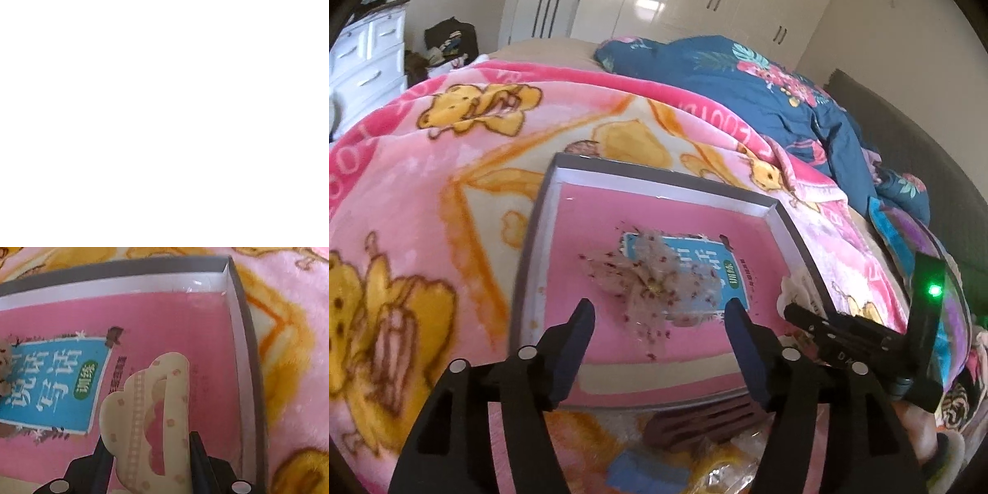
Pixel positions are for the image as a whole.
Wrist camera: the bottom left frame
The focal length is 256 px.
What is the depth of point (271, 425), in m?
0.141
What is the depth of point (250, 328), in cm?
14.7
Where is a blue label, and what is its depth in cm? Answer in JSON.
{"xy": [52, 385], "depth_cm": 18.4}
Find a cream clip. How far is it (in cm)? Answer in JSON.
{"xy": [148, 417], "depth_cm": 12.5}
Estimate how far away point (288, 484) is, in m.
0.119
